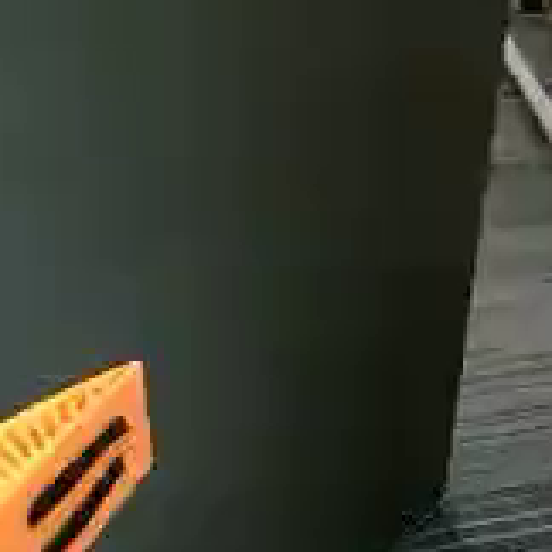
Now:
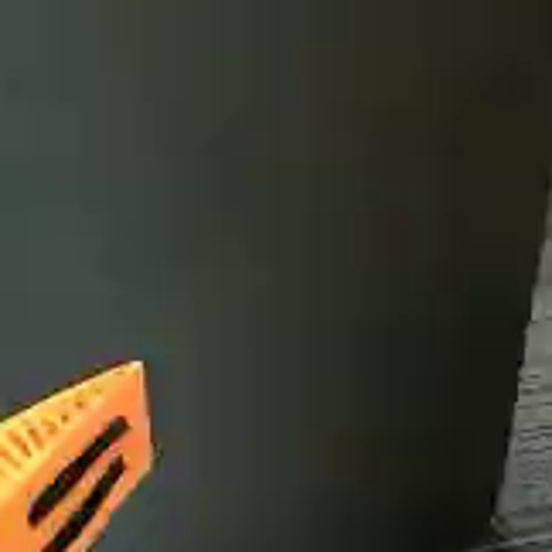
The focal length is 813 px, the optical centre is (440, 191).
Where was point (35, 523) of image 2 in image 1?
on the gripper
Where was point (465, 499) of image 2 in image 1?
[410, 483]
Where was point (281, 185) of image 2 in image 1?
[203, 165]
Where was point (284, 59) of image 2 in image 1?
[202, 38]
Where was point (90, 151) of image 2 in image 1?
[0, 126]
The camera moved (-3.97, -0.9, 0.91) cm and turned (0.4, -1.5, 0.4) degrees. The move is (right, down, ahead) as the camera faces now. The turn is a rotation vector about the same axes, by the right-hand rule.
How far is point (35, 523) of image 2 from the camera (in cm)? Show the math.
In image 1: it moves with the camera, so can't triangulate
Depth by eye ≈ 14.1 cm
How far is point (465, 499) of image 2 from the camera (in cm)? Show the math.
In image 1: (410, 483)
Lens distortion: small
Without the rotation = (410, 483) rotated by (-0.4, 1.5, -0.4) degrees = (433, 489)
Parallax in x = 433 − 465 = -32 px
Pixels from centre = 433 − 440 = -7 px
Depth = (focal length × move right − pixels from centre × move ahead) / parallax = (813 × (-3.97) − (-7) × 0.91) / (-32) = (-3227.61 − (-6.37)) / (-32) = -3221.24 / (-32) = 100.7 cm
